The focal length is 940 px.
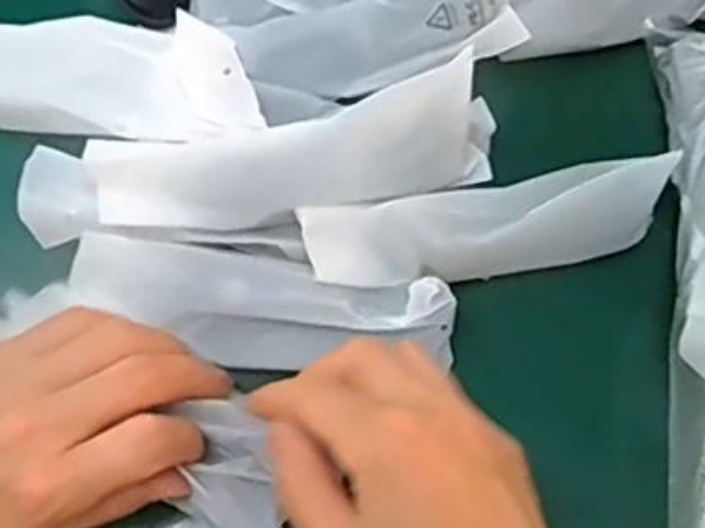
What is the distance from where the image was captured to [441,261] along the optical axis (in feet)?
1.239

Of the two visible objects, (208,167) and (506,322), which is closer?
(208,167)

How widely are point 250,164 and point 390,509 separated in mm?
150

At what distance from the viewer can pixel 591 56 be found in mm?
450

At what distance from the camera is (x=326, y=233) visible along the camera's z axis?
35.9 cm

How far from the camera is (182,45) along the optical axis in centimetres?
38.8

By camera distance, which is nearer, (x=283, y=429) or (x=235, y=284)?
(x=283, y=429)

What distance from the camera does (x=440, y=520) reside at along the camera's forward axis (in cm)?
27.5

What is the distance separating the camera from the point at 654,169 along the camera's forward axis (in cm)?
38.0

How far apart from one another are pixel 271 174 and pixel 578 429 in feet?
0.573

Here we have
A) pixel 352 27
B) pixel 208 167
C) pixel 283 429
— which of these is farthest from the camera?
pixel 352 27

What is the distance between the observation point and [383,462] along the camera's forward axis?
0.287 meters

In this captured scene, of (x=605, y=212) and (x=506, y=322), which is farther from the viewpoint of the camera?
(x=506, y=322)

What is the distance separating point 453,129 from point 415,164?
0.022m

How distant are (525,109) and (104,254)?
0.216 meters

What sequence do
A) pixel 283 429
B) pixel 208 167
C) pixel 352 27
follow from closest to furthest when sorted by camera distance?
pixel 283 429 < pixel 208 167 < pixel 352 27

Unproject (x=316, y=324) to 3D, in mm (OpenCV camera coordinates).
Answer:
(-14, 24, 369)

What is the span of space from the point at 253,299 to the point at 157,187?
5.7cm

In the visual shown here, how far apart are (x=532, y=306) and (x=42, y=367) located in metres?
0.220

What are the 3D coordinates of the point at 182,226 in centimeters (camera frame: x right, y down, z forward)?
(-6.7, -1.5, 37.1)

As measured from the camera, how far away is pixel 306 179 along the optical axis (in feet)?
1.217

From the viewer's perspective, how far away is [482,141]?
1.308 feet

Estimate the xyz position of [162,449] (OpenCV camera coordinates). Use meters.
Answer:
(-0.066, 0.064, 0.325)
